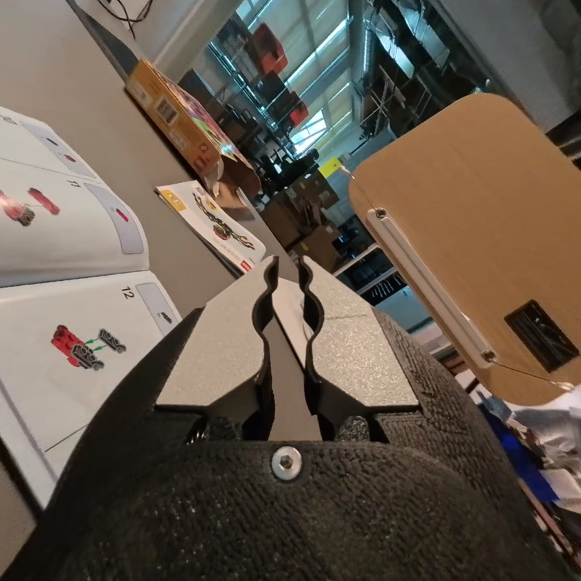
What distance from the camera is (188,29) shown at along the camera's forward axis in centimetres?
248.9

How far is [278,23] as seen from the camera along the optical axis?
11.810ft

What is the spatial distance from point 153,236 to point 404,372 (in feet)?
0.709

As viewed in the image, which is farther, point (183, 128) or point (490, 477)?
point (183, 128)

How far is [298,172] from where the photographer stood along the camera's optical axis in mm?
3943

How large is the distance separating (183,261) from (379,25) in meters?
5.014

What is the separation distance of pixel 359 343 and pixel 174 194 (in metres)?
0.274

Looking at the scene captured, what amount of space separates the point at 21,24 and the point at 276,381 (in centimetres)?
40.9

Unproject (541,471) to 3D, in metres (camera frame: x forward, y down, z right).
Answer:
(1.536, 1.031, 1.432)

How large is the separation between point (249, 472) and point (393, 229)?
0.970 feet

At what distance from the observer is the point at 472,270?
30.4 centimetres

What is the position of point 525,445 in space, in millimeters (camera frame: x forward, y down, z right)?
(1776, 1017, 1554)

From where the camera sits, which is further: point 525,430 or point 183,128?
point 525,430

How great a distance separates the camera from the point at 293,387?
0.260m

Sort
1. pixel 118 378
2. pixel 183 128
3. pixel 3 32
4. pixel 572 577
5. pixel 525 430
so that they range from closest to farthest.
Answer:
pixel 572 577, pixel 118 378, pixel 3 32, pixel 183 128, pixel 525 430

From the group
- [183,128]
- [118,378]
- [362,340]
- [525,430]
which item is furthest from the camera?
[525,430]

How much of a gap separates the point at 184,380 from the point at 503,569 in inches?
2.74

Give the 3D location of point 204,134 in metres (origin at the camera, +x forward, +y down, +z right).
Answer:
(0.337, -0.206, -0.114)

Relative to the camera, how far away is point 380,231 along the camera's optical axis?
1.009ft

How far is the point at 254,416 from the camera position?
18.9 centimetres

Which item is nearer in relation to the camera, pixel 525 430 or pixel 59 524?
pixel 59 524

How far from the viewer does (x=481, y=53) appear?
79.78 inches

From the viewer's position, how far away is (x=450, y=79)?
3.309 metres
